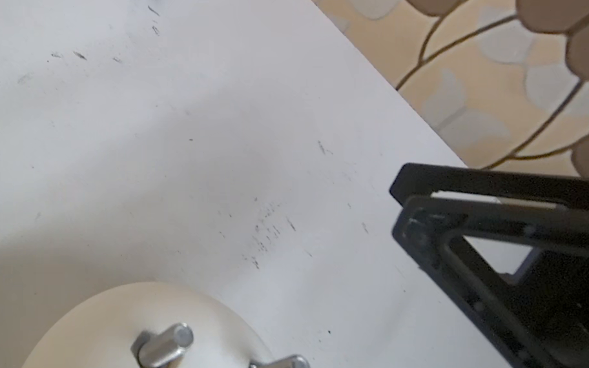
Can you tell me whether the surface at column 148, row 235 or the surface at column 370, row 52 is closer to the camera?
the surface at column 148, row 235
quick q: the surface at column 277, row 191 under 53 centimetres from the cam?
yes
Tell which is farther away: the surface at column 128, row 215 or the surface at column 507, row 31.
the surface at column 507, row 31
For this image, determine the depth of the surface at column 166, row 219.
28.5 centimetres
